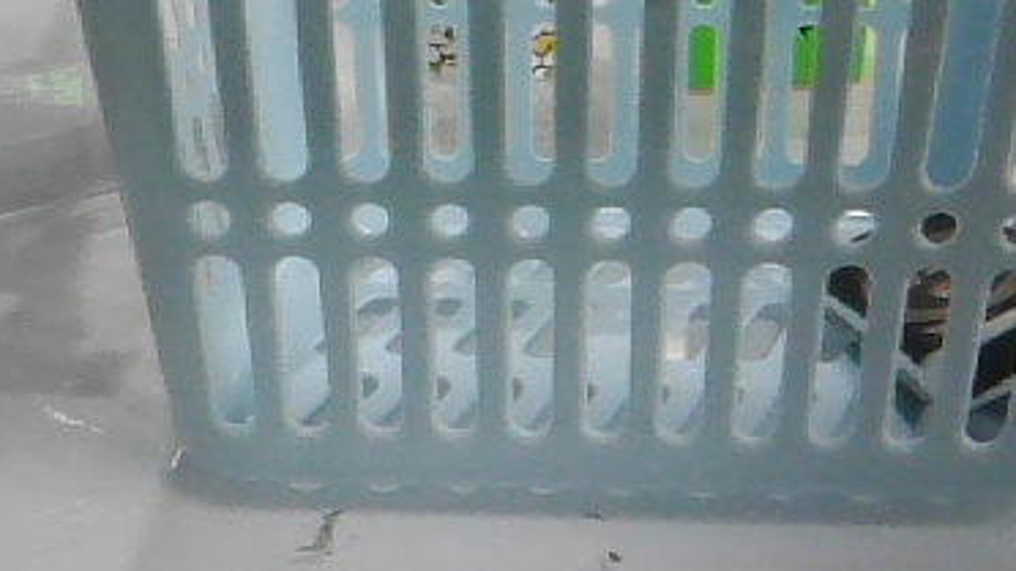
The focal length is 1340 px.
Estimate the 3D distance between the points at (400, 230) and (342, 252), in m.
0.015
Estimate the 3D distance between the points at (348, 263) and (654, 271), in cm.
7.4
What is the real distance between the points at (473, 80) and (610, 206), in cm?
4.4
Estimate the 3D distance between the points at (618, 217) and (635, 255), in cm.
1.1
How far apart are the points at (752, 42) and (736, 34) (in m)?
0.004
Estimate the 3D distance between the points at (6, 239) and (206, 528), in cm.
20.3
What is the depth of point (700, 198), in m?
0.312
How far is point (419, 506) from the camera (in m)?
0.366
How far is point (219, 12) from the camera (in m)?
0.295
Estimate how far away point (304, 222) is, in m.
0.320
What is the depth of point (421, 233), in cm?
32.1
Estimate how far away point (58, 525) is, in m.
0.358
